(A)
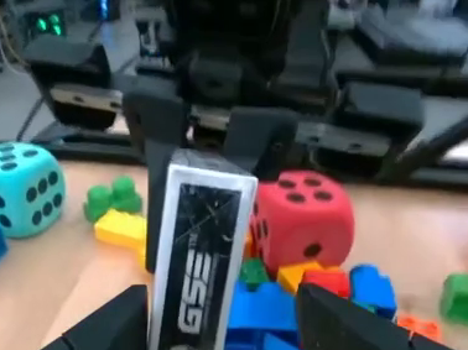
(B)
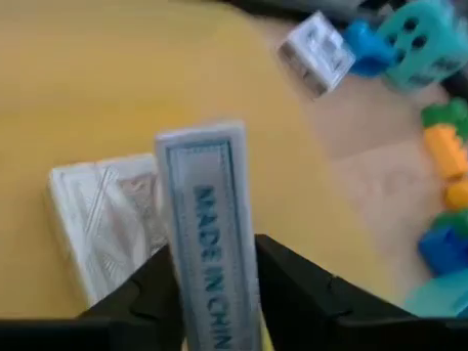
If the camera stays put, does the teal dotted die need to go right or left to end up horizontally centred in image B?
Left
